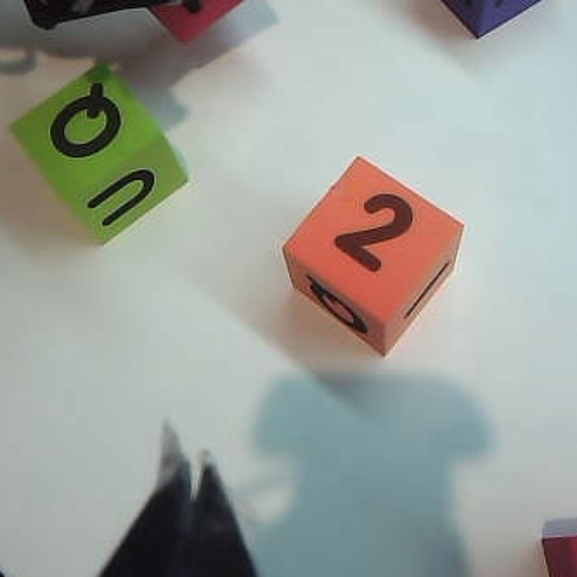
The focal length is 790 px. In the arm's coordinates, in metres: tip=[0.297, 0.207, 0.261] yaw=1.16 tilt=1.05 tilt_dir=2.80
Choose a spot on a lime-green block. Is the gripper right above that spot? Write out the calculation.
Lime-green block: at (92, 141)
Spot straight below the gripper: (318, 567)
Gap right in the picture ≈ -0.093 m
Gap up in the picture ≈ 0.160 m
Picture right, in the arm's axes = (cos(yaw), sin(yaw)) = (cos(1.16), sin(1.16)) = (0.399, 0.917)
Picture up, in the arm's axes = (-sin(yaw), cos(yaw)) = (-0.917, 0.399)
Move = gap right × picture right + gap up × picture up = -0.093 × (0.399, 0.917) + 0.160 × (-0.917, 0.399) = (-0.184, -0.021) m
New position = tip + move = (0.297, 0.207) + (-0.184, -0.021) = (0.113, 0.186) m
Distance to move = √((-0.184)² + (-0.021)²) = 0.185 m
Lined up (within 0.02 m)? 0.185 ≥ 0.02, so no
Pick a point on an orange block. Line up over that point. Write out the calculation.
Orange block: at (369, 253)
Spot straight below the gripper: (318, 567)
Gap right in the picture ≈ 0.024 m
Gap up in the picture ≈ 0.105 m
Picture right, in the arm's axes = (cos(yaw), sin(yaw)) = (cos(1.16), sin(1.16)) = (0.399, 0.917)
Picture up, in the arm's axes = (-sin(yaw), cos(yaw)) = (-0.917, 0.399)
Move = gap right × picture right + gap up × picture up = 0.024 × (0.399, 0.917) + 0.105 × (-0.917, 0.399) = (-0.087, 0.064) m
New position = tip + move = (0.297, 0.207) + (-0.087, 0.064) = (0.210, 0.271) m
Distance to move = √((-0.087)² + 0.064²) = 0.108 m
Lined up before the move (within 0.02 m)? 0.108 ≥ 0.02, so no
